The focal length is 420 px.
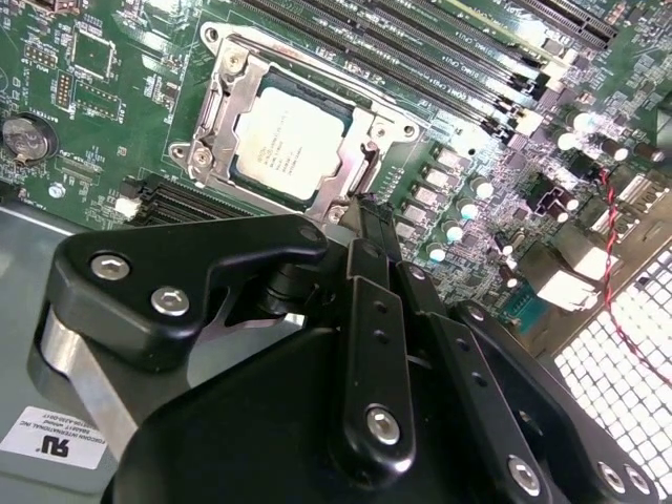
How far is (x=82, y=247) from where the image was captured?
2.89 inches

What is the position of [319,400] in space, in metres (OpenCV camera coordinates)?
(-0.003, 0.026, 0.072)

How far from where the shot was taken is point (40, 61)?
0.180 metres

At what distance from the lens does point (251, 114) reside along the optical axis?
18.2 centimetres

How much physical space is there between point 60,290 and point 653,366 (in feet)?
0.667

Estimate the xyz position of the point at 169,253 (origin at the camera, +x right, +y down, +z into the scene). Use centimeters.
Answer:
(-3.3, 0.1, 8.2)

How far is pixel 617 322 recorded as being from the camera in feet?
0.613

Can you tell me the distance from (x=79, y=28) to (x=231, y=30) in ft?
0.213

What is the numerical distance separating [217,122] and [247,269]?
113mm

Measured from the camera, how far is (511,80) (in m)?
0.174

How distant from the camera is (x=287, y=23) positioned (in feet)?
0.550

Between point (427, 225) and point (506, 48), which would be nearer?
point (506, 48)

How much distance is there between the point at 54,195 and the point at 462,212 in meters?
0.207

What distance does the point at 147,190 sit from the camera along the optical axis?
0.196 m

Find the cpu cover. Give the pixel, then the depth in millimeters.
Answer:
(224, 99), 180 millimeters

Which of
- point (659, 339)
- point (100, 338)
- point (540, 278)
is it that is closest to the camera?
point (100, 338)

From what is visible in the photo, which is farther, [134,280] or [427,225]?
[427,225]

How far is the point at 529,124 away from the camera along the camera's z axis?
17.1cm
